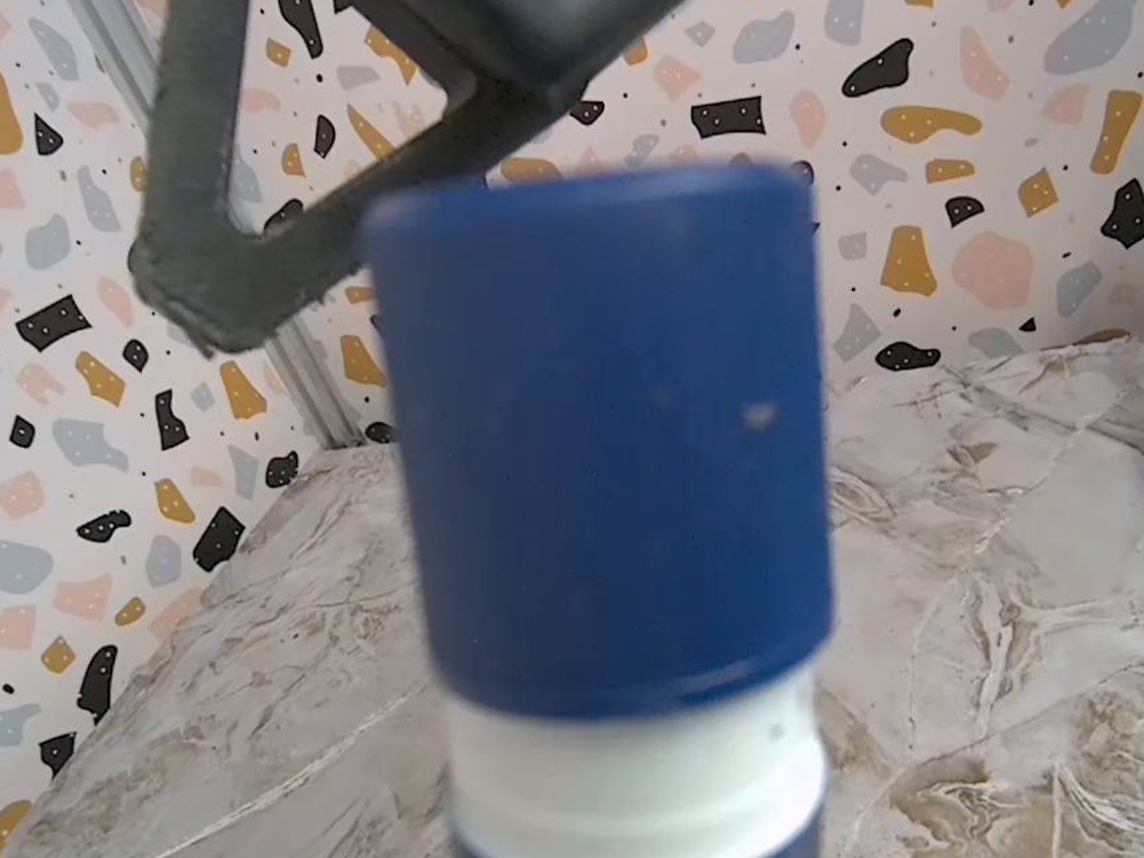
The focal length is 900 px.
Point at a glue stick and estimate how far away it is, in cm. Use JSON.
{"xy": [598, 314], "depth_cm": 4.1}
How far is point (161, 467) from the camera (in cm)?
70.9
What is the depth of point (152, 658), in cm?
65.7
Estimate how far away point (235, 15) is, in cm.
12.0
